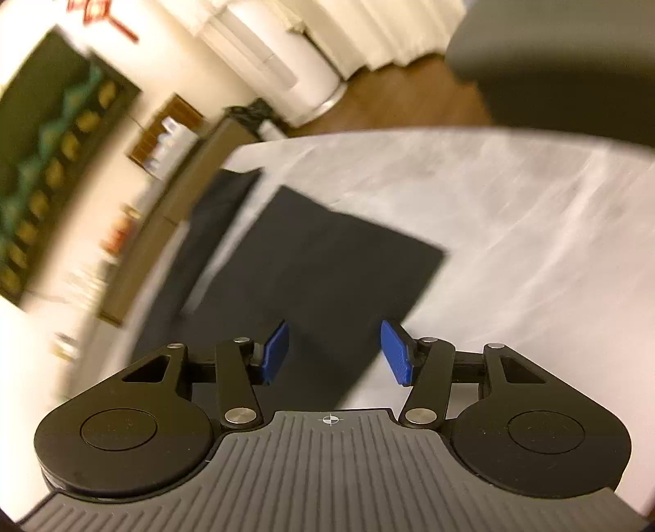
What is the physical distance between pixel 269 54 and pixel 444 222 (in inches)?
57.31

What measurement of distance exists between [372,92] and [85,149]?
1464 mm

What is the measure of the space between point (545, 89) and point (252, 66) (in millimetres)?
1302

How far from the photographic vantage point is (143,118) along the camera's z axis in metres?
1.264

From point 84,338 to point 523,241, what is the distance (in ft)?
5.510

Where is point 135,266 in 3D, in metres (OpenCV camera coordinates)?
(-0.912, 0.004, 1.176)

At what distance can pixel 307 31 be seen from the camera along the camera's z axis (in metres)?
1.208

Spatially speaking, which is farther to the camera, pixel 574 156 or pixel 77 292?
pixel 77 292

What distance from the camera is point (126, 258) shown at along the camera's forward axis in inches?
45.13

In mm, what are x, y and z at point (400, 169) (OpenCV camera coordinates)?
(45, -66, 201)

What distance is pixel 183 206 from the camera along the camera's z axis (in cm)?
124.2

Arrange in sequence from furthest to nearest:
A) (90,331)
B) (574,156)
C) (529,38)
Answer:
(90,331)
(529,38)
(574,156)

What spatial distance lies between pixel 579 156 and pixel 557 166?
17 mm

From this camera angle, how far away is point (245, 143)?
1.323m

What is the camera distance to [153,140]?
1310 millimetres

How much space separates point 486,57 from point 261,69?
1180mm

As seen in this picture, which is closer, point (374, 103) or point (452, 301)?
point (452, 301)

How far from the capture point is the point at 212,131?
4.017 ft

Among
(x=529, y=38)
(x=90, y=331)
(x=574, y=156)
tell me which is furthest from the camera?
(x=90, y=331)

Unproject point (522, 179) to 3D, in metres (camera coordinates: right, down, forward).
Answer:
(0.101, -0.046, 0.137)

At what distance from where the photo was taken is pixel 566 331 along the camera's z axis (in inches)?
3.73

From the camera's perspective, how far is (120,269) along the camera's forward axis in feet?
3.741

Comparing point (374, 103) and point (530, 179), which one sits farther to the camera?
point (374, 103)
